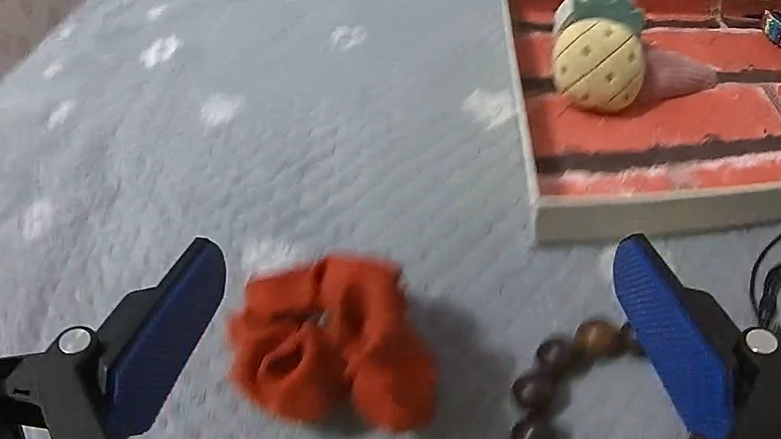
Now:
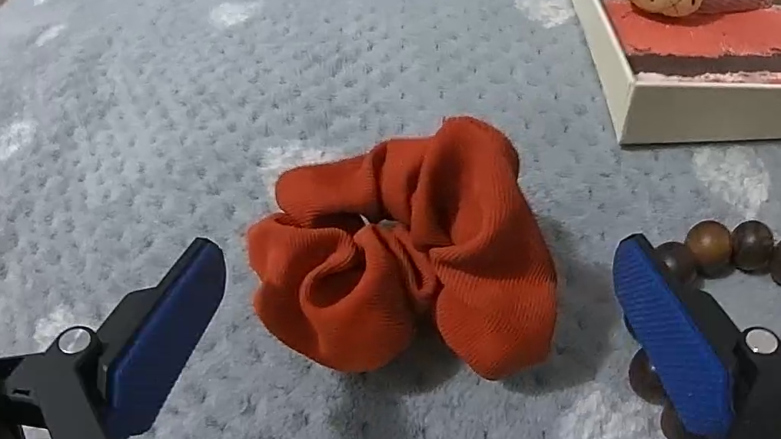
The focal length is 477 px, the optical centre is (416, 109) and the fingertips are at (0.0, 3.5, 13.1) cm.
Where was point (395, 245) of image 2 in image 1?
[326, 339]
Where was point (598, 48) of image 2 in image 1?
[525, 154]
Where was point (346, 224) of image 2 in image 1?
[292, 323]
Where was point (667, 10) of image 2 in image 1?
[601, 107]
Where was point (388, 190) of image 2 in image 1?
[325, 298]
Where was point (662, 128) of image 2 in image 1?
[571, 233]
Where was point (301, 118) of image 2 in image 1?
[273, 218]
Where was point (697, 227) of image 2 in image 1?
[584, 326]
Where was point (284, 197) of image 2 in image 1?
[251, 299]
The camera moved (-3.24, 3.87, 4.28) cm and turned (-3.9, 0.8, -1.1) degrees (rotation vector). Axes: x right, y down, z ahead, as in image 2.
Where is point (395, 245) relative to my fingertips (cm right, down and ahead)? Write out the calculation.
In image 1: (326, 339)
Lens distortion: too large to triangulate
Depth ≈ 12.6 cm
Right of the camera = (x - centre x) × depth / focal length = (395 - 416) × 12.6 / 477 = -0.6 cm
Down from the camera = (y - centre y) × depth / focal length = (245 - 109) × 12.6 / 477 = 3.6 cm
From the fingertips = (right, down, depth) - fingertips = (-0.6, 3.6, 12.6) - (0.0, 3.5, 13.1) = (-0.6, 0.1, -0.5) cm
Is that point where the fingertips would close? yes
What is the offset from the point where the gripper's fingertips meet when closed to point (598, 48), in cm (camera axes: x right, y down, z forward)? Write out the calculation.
In image 1: (525, 154)
Lens distortion: too large to triangulate
Depth ≈ 21.6 cm
Right of the camera ≈ 8.7 cm
Down from the camera ≈ -2.9 cm
From the fingertips = (right, down, depth) - fingertips = (8.7, -2.9, 21.6) - (0.0, 3.5, 13.1) = (8.7, -6.4, 8.5) cm
Is that point where the fingertips would close? no
